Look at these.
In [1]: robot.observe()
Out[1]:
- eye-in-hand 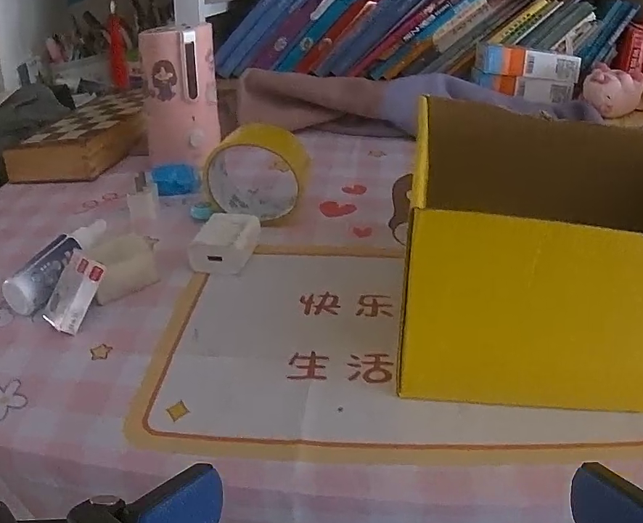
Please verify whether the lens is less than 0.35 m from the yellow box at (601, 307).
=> Yep
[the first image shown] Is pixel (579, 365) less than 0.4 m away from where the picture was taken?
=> Yep
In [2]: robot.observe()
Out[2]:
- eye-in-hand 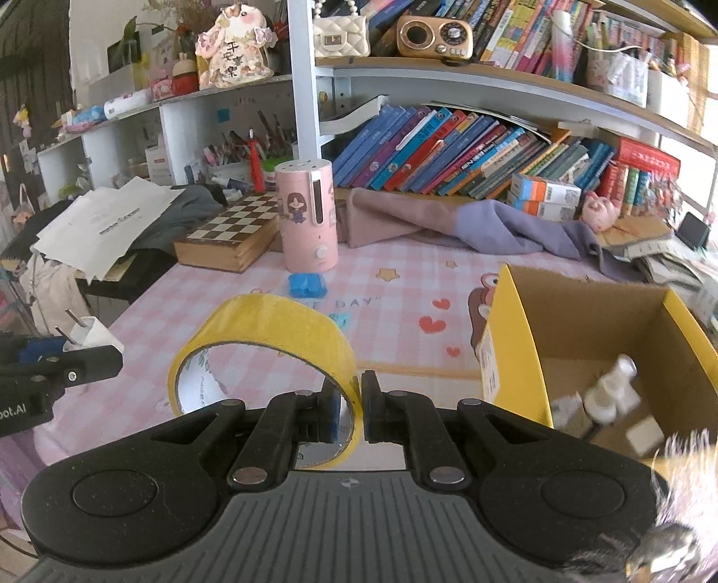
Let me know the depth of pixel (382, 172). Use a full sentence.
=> The estimated depth of pixel (382, 172) from the camera is 0.681 m.
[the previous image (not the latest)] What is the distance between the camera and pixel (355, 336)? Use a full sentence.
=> The distance from the camera to pixel (355, 336) comes out to 0.349 m.
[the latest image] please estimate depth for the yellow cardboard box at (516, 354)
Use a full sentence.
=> In camera coordinates, the yellow cardboard box at (516, 354) has a depth of 0.235 m.
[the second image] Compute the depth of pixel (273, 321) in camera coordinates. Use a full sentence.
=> From the lens, pixel (273, 321) is about 0.124 m away.
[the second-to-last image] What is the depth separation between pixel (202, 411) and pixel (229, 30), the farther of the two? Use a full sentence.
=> Subtracting the depth of pixel (202, 411) from that of pixel (229, 30) gives 0.516 m.
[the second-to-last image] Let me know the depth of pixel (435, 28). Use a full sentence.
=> Along the camera's viewing axis, pixel (435, 28) is 0.752 m out.
